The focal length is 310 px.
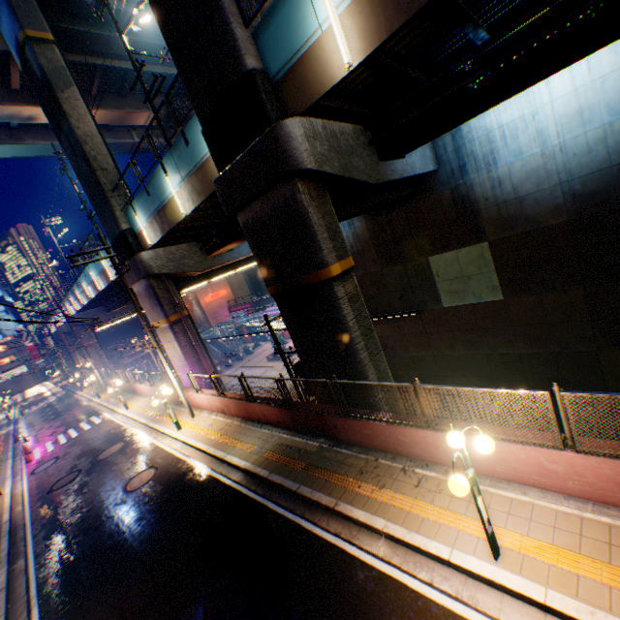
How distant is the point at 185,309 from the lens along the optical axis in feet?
66.5

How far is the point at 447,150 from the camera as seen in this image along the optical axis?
1445 centimetres

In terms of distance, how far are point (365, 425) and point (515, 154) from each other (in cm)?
1274

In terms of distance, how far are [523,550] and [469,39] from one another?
36.3 feet

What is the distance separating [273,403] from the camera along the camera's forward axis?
1134 centimetres

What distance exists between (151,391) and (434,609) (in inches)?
871

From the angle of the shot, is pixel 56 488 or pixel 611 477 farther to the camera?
pixel 56 488

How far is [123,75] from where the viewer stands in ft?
85.7

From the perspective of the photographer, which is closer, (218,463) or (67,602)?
(67,602)

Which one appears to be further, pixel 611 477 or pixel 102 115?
pixel 102 115

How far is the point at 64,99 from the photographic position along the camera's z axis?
1736cm

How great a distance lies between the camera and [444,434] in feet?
22.6

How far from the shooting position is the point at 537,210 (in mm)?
13195

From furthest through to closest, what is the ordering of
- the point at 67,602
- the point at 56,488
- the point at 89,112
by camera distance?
the point at 89,112
the point at 56,488
the point at 67,602

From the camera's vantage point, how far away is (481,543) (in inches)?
215

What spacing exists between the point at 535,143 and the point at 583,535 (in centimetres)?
1348

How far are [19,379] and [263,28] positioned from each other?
311ft

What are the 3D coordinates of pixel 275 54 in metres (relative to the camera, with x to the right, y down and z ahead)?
(-0.93, -6.92, 8.40)

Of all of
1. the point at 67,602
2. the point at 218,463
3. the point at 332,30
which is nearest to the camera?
the point at 332,30

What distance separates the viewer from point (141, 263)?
18500 millimetres

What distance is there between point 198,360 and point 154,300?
4.71 m

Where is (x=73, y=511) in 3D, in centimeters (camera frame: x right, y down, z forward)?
(-934, 797, 1223)

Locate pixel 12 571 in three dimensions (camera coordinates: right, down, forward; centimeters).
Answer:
(-972, 852, 1012)
